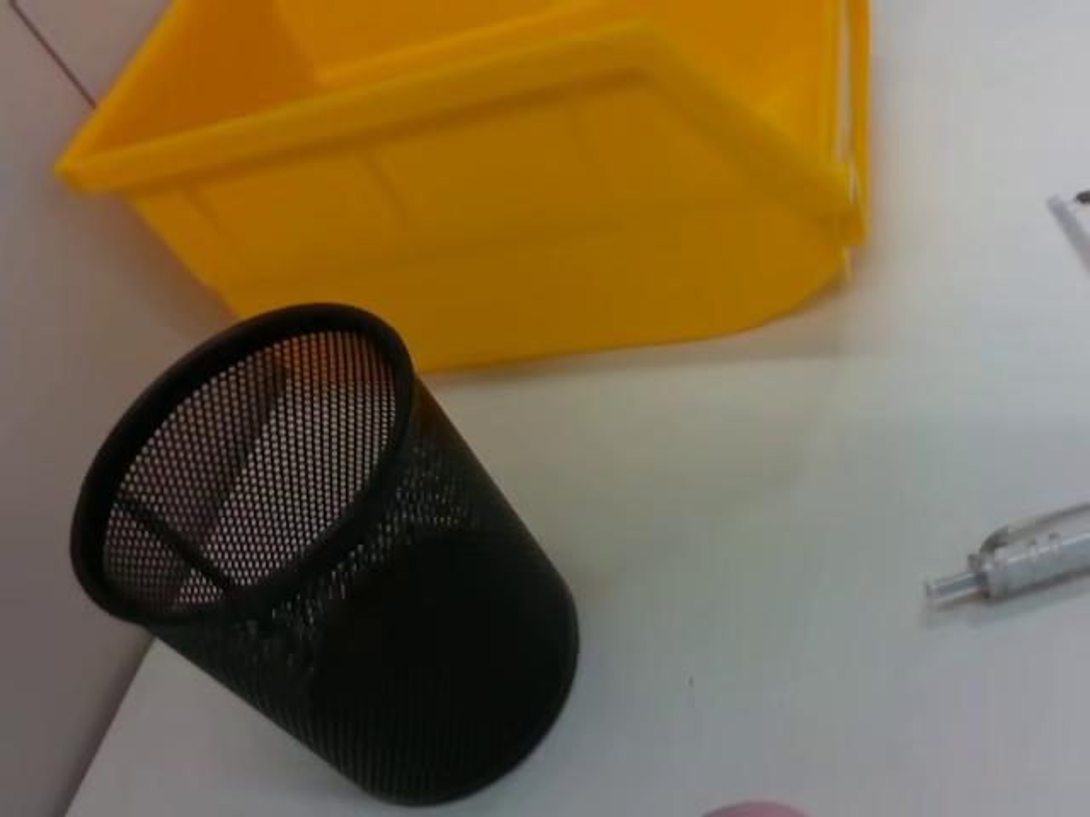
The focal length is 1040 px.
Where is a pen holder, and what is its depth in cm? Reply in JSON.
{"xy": [324, 562], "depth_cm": 19.8}
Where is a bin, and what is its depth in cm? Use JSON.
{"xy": [513, 186], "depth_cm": 28.7}
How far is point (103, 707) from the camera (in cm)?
33.3
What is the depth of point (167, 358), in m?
0.36
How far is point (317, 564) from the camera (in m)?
0.20
